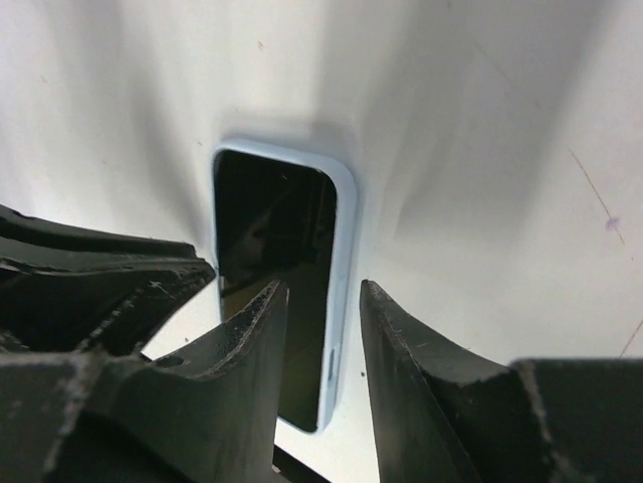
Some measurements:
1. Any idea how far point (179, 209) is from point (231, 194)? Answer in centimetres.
roughly 5.4 cm
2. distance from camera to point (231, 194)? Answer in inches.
roughly 7.5 in
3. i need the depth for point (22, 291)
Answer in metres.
roughly 0.145 m
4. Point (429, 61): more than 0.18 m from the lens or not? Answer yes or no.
no
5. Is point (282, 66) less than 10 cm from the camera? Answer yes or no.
no
